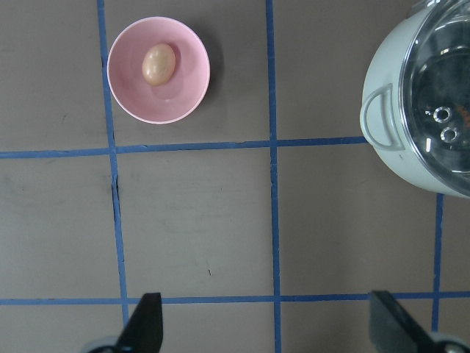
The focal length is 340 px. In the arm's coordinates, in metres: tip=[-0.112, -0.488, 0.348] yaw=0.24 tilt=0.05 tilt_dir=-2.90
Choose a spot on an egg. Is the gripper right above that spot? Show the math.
Egg: pixel (158, 62)
Where the gripper would land: (258, 191)
Gap right in the picture ~ -0.133 m
Gap up in the picture ~ 0.180 m
Picture right, in the arm's axes = (cos(yaw), sin(yaw)) = (cos(0.24), sin(0.24)) = (0.971, 0.238)
Picture up, in the arm's axes = (-sin(yaw), cos(yaw)) = (-0.238, 0.971)
Move = gap right * picture right + gap up * picture up = -0.133 * (0.971, 0.238) + 0.180 * (-0.238, 0.971) = (-0.172, 0.143) m
Target = tip + move = (-0.112, -0.488) + (-0.172, 0.143) = (-0.284, -0.345) m
Distance to move = sqrt((-0.172)**2 + 0.143**2) = 0.224 m
Lined up (within 0.02 m)? 0.224 >= 0.02, so no
